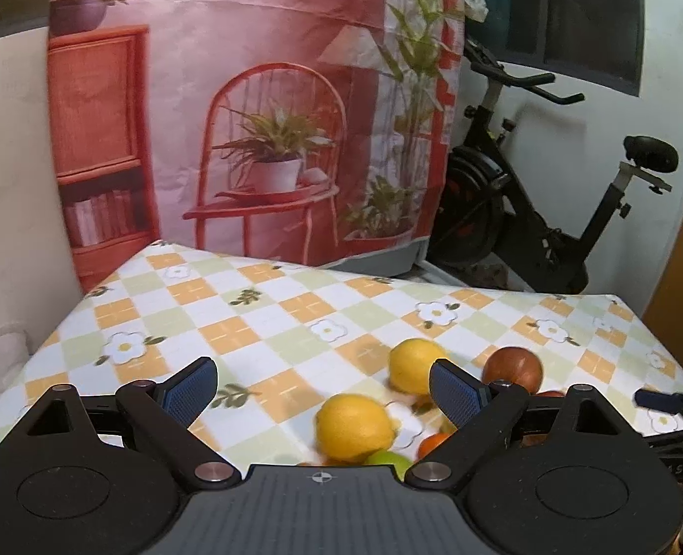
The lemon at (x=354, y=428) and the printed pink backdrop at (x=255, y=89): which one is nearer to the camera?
The lemon is closest.
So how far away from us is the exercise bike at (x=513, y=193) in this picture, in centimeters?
The exercise bike at (x=513, y=193) sits about 125.9 centimeters away.
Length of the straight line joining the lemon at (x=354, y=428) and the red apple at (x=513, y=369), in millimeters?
It's about 172 millimeters.
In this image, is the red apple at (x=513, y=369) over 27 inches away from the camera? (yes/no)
No.
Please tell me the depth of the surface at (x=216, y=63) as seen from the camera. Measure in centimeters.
68.9 centimeters, roughly.
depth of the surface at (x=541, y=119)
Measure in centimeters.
The camera is 130.6 centimeters from the surface at (x=541, y=119).
